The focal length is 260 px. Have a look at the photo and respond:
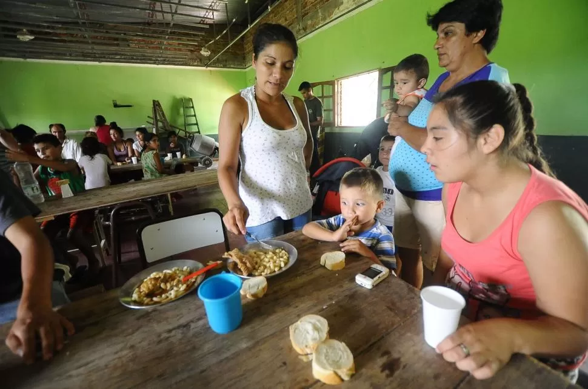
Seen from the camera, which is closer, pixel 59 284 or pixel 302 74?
pixel 59 284

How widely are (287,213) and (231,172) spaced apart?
1.31 feet

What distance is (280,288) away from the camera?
0.98 metres

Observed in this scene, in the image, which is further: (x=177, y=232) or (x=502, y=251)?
(x=177, y=232)

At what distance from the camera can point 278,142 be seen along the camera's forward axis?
1.41 meters

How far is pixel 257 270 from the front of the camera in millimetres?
1045

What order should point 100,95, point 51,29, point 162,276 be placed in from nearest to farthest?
point 162,276
point 51,29
point 100,95

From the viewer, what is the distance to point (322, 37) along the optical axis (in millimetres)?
5637

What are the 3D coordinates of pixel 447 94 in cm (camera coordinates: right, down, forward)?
(58, -38, 97)

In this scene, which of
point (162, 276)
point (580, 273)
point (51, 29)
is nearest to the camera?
point (580, 273)

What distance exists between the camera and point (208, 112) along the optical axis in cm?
1027

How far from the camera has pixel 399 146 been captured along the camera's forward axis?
5.64 feet

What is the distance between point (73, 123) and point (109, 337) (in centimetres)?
1026

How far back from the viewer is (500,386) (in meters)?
0.59

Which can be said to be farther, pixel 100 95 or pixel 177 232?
pixel 100 95

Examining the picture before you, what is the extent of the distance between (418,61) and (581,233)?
241 centimetres

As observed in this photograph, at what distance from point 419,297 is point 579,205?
21.1 inches

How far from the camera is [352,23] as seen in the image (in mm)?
4805

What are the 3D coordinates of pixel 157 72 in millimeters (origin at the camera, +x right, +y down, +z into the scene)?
(-4854, -4367, 9133)

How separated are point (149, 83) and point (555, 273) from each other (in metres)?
11.0

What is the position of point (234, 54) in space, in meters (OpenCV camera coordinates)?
(-2.22, -5.27, 9.63)

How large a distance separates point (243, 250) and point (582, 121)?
3275 mm

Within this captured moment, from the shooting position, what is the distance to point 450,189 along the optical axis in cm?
114
